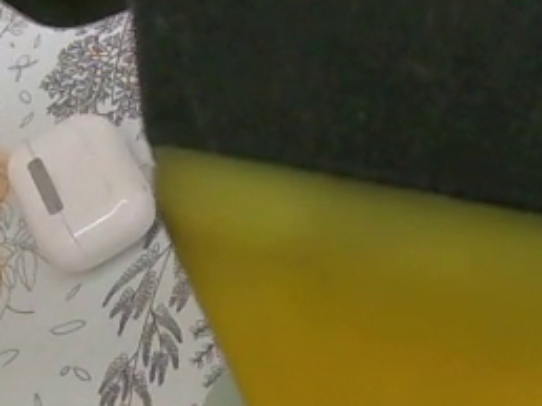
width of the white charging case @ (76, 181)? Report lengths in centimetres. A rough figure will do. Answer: 4 cm.
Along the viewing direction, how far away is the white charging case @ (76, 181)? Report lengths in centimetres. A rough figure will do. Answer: 29 cm.
